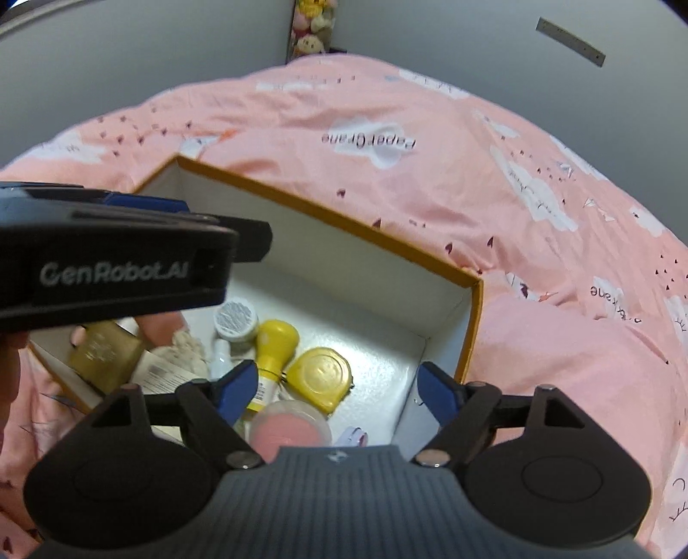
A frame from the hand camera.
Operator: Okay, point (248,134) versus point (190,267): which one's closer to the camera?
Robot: Point (190,267).
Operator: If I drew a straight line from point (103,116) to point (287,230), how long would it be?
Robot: 502 mm.
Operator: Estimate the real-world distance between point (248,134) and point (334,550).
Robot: 565 mm.
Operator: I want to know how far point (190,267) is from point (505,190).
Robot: 529 mm.
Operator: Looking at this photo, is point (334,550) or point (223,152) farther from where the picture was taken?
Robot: Point (223,152).
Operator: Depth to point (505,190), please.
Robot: 471 mm.
